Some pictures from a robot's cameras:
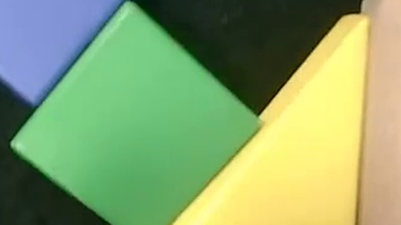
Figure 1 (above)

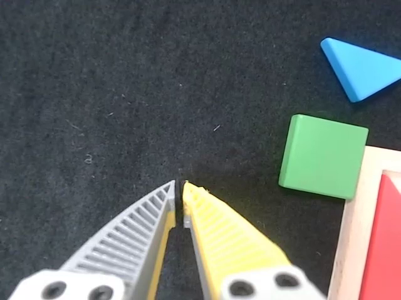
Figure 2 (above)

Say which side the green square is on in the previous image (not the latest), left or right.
left
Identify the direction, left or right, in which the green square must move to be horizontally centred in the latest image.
left
